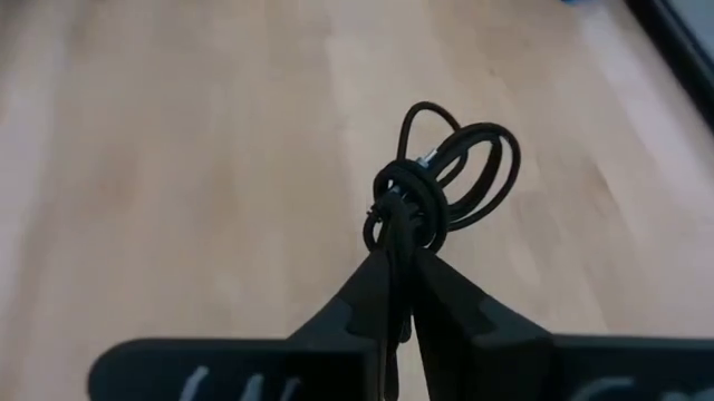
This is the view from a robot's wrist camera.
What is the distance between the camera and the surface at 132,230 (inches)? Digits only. 8.2
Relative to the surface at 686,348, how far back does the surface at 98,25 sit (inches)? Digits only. 9.3
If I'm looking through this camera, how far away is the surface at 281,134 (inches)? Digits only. 9.7
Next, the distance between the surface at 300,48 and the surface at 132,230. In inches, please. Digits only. 6.9
